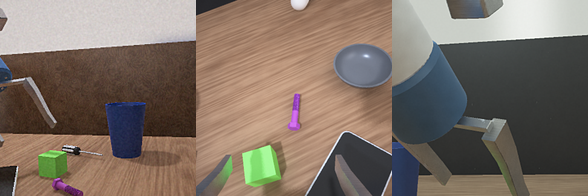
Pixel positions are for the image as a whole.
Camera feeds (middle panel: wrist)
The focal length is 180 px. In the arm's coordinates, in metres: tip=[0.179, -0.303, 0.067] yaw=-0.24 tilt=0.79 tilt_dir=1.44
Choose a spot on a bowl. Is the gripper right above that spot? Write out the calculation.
Bowl: at (363, 66)
Where the gripper would land, going straight down: (293, 175)
Error right in the image ~ 0.123 m
Error up in the image ~ 0.172 m
Image right, in the arm's axes = (cos(yaw), sin(yaw)) = (cos(-0.24), sin(-0.24)) = (0.971, -0.238)
Image up, in the arm's axes = (-sin(yaw), cos(yaw)) = (0.238, 0.971)
Move = error right * image right + error up * image up = 0.123 * (0.971, -0.238) + 0.172 * (0.238, 0.971) = (0.160, 0.138) m
Goal = tip + move = (0.179, -0.303) + (0.160, 0.138) = (0.339, -0.165) m
Length of the move = sqrt(0.160**2 + 0.138**2) = 0.211 m
Lined up (within 0.02 m)? 0.211 >= 0.02, so no
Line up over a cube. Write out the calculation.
Cube: at (261, 166)
Where the gripper would land, going straight down: (293, 175)
Error right in the image ~ -0.034 m
Error up in the image ~ 0.005 m
Image right, in the arm's axes = (cos(yaw), sin(yaw)) = (cos(-0.24), sin(-0.24)) = (0.971, -0.238)
Image up, in the arm's axes = (-sin(yaw), cos(yaw)) = (0.238, 0.971)
Move = error right * image right + error up * image up = -0.034 * (0.971, -0.238) + 0.005 * (0.238, 0.971) = (-0.032, 0.013) m
Goal = tip + move = (0.179, -0.303) + (-0.032, 0.013) = (0.147, -0.290) m
Length of the move = sqrt((-0.032)**2 + 0.013**2) = 0.035 m
Already lined up (within 0.02 m)? 0.035 >= 0.02, so no
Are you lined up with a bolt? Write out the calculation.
Bolt: at (295, 114)
Where the gripper would land, going straight down: (293, 175)
Error right in the image ~ 0.004 m
Error up in the image ~ 0.083 m
Image right, in the arm's axes = (cos(yaw), sin(yaw)) = (cos(-0.24), sin(-0.24)) = (0.971, -0.238)
Image up, in the arm's axes = (-sin(yaw), cos(yaw)) = (0.238, 0.971)
Move = error right * image right + error up * image up = 0.004 * (0.971, -0.238) + 0.083 * (0.238, 0.971) = (0.024, 0.080) m
Goal = tip + move = (0.179, -0.303) + (0.024, 0.080) = (0.203, -0.223) m
Length of the move = sqrt(0.024**2 + 0.080**2) = 0.084 m
Lined up (within 0.02 m)? 0.084 >= 0.02, so no
